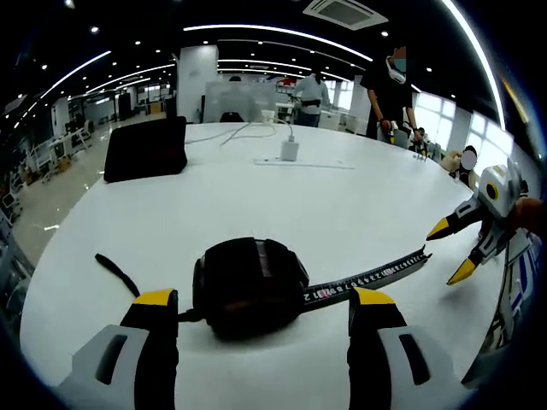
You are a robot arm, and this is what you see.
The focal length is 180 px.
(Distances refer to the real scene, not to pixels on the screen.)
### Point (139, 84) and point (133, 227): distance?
6006 mm.

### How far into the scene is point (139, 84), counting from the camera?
3306 mm.

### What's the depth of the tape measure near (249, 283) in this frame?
100 mm.

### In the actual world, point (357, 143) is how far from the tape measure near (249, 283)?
1008 mm.

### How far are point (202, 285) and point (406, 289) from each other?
251 mm.

